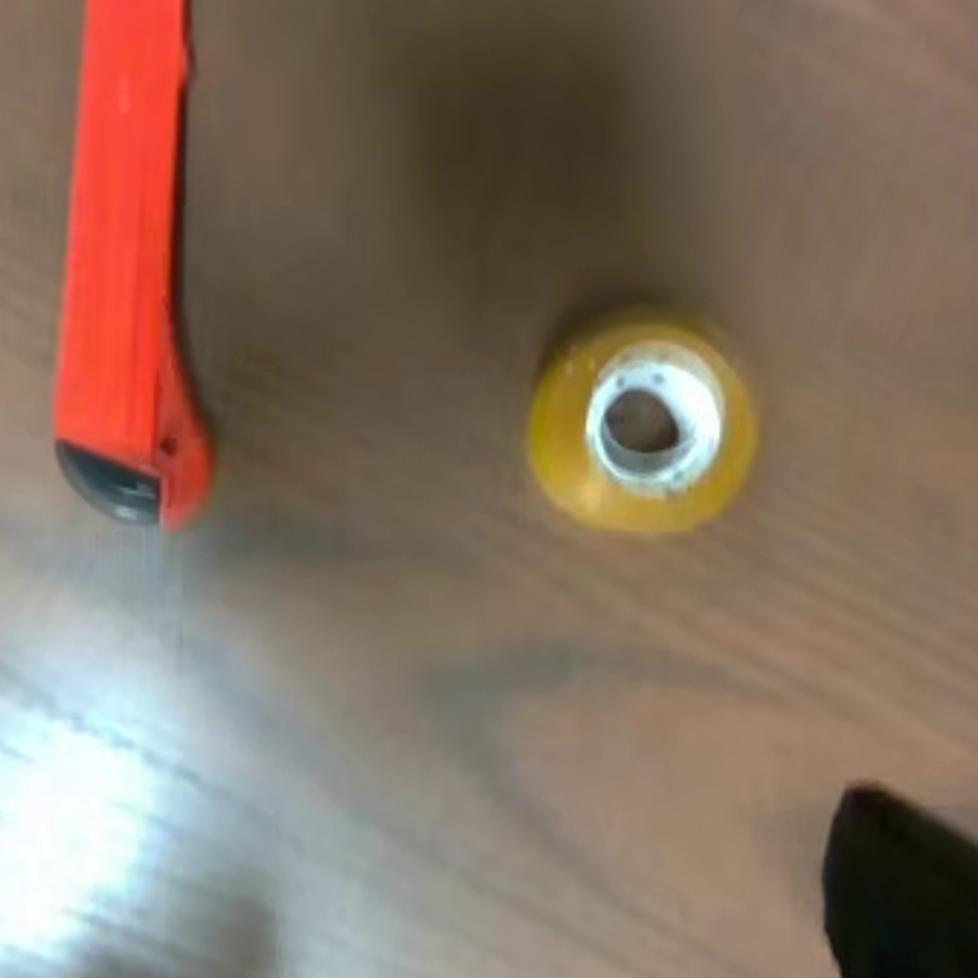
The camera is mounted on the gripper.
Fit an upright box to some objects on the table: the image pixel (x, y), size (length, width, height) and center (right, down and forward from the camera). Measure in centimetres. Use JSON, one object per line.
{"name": "yellow tape roll", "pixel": [639, 422], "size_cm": [5.7, 5.6, 2.1], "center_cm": [3.7, -1.5, 25.5]}

